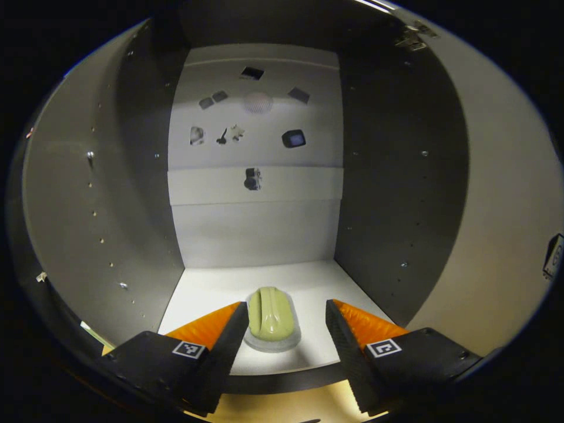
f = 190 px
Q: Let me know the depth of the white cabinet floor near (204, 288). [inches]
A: 12.3
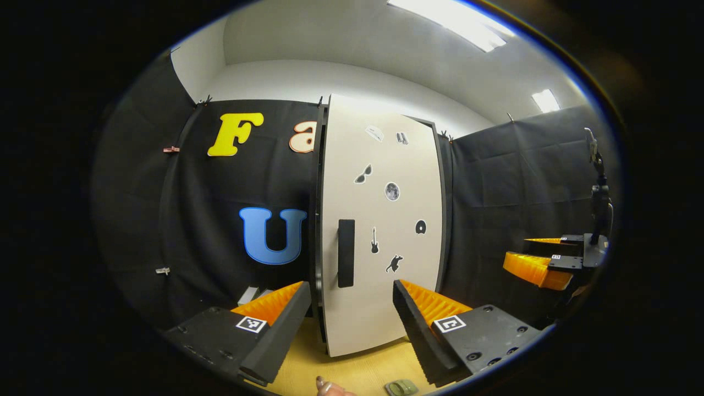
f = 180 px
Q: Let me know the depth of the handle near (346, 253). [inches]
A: 12.6
